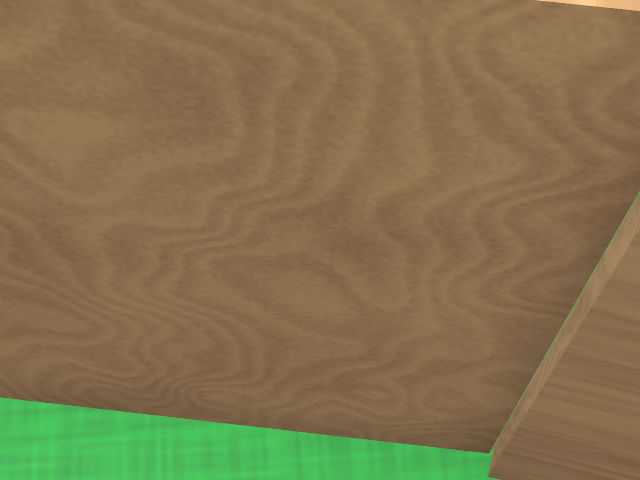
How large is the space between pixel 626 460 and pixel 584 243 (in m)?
0.146

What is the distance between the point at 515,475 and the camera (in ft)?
1.554

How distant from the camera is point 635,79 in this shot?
0.242m

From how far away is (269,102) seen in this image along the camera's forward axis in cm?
26.5

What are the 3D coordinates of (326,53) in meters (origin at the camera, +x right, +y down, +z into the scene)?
(0.001, -0.041, 0.246)

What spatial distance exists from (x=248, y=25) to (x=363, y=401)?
0.239 m

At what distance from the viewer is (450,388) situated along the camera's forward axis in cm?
42.5

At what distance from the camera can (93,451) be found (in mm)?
488

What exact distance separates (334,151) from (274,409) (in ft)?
0.694

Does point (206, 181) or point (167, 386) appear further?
point (167, 386)

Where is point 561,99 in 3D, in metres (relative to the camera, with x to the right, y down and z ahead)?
(0.054, -0.031, 0.252)

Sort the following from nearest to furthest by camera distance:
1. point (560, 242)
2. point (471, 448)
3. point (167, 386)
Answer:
point (560, 242), point (167, 386), point (471, 448)

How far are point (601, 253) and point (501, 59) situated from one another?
0.094m

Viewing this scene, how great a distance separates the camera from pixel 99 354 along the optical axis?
434 millimetres

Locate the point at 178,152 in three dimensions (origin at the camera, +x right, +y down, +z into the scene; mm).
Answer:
(-37, -23, 291)

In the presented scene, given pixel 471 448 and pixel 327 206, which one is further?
pixel 471 448

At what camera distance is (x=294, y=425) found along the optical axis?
487mm

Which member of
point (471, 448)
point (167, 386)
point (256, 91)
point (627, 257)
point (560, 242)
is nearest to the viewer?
point (256, 91)

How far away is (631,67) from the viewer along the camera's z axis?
238 mm

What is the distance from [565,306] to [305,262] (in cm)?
8.2

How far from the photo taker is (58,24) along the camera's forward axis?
247 mm

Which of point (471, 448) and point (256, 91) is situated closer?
point (256, 91)

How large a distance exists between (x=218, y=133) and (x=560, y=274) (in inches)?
4.47
